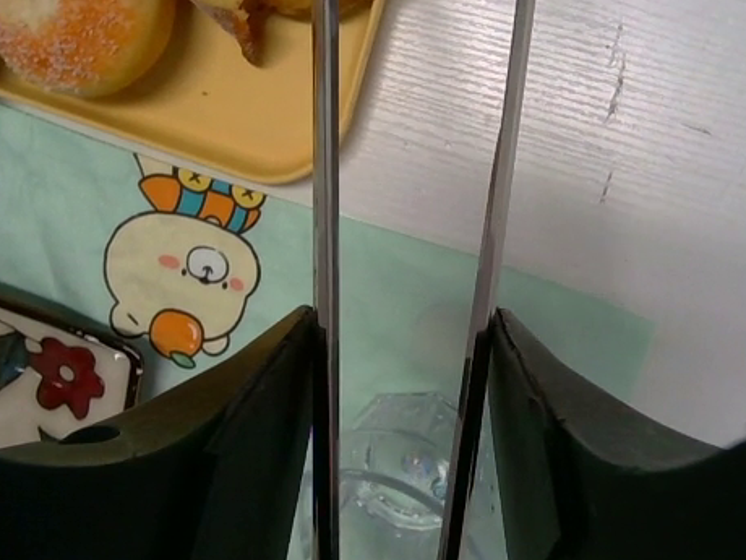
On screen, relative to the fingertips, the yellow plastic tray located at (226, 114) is higher.
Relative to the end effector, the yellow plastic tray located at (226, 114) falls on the left.
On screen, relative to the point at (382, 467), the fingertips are higher.
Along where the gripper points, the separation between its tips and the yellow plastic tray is 126 mm.
